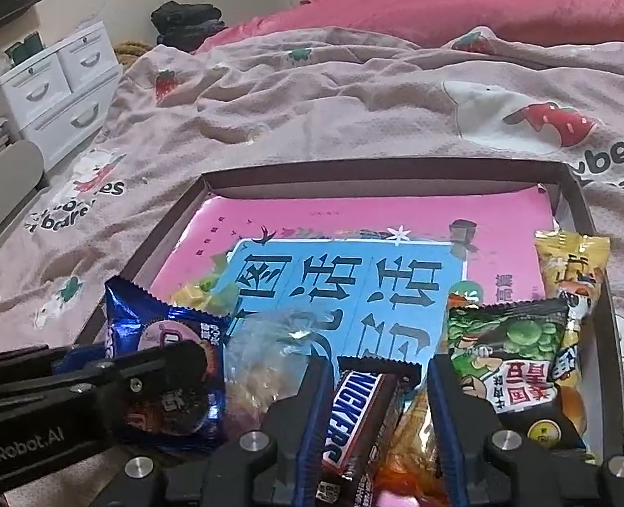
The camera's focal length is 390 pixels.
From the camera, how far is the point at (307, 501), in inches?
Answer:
The point at (307, 501) sits about 2.7 inches away.
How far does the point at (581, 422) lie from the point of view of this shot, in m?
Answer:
It's 0.111 metres away.
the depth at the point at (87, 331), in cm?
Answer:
That's 23.3 centimetres.
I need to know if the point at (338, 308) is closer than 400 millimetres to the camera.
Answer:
yes
